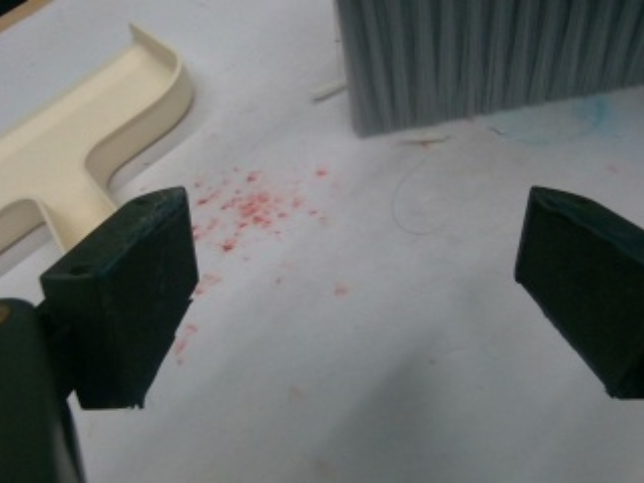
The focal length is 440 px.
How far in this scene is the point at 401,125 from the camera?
19.1 centimetres

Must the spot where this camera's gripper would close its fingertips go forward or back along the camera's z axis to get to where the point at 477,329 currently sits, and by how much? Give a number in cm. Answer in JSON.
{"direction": "forward", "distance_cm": 3.0}

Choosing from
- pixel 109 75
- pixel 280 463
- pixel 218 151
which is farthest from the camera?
pixel 109 75

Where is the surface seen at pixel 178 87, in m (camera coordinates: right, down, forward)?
(-0.074, -0.079, 0.226)

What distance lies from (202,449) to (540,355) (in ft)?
0.354

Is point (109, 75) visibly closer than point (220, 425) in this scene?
No

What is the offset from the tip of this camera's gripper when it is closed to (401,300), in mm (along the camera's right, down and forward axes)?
(19, 25, 41)

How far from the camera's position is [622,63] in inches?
6.69

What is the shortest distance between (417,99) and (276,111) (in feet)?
0.241

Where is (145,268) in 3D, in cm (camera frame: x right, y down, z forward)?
(-3.3, 0.5, 8.3)

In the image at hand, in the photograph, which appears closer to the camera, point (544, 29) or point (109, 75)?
point (544, 29)

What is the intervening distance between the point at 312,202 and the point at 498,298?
82 mm

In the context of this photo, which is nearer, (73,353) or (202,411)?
(73,353)

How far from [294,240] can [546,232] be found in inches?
4.31

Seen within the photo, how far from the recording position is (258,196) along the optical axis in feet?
0.627

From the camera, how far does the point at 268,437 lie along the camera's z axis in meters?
0.135

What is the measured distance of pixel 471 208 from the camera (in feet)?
0.532

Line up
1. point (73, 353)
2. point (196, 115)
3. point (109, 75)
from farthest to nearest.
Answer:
point (109, 75) → point (196, 115) → point (73, 353)

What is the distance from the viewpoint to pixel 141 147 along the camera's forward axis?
0.224 metres

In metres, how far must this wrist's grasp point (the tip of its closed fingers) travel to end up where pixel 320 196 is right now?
0.077

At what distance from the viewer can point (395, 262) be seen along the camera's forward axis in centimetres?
15.7

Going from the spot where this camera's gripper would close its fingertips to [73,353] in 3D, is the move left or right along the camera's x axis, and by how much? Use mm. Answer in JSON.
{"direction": "left", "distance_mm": 49}

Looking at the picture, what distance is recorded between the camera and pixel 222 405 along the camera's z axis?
0.472ft

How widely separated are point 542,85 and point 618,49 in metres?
0.029

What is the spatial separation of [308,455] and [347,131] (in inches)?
5.31

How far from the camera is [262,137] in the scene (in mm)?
212

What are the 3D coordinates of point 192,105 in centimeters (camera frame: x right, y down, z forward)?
(-7.1, -7.4, 24.1)
